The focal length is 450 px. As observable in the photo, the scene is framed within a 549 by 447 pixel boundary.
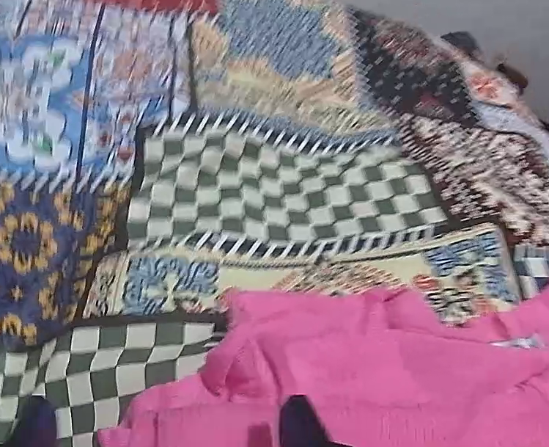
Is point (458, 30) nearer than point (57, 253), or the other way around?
point (57, 253)

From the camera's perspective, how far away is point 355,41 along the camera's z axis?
1.522 ft

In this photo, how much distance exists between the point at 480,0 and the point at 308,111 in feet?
4.519

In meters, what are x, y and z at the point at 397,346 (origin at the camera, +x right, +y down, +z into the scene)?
(0.052, 0.047, 0.173)

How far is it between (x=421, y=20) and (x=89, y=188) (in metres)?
1.412

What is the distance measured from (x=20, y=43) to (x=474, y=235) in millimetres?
366

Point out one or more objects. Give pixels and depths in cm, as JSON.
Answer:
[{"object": "small pink knit cardigan", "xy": [424, 442], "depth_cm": 15.0}]

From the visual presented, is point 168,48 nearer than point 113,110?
No

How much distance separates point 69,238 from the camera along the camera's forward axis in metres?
0.276

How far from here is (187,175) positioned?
0.296 meters

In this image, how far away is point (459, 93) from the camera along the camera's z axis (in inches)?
18.65

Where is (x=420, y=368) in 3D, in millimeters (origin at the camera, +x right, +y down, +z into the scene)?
(61, 55, 170)

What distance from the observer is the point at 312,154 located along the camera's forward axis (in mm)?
335

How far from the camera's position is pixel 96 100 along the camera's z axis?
31.7 cm

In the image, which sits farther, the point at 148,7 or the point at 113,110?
the point at 148,7

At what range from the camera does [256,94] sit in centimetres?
36.0

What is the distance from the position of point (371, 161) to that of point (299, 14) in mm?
225

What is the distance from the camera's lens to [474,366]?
0.571 ft
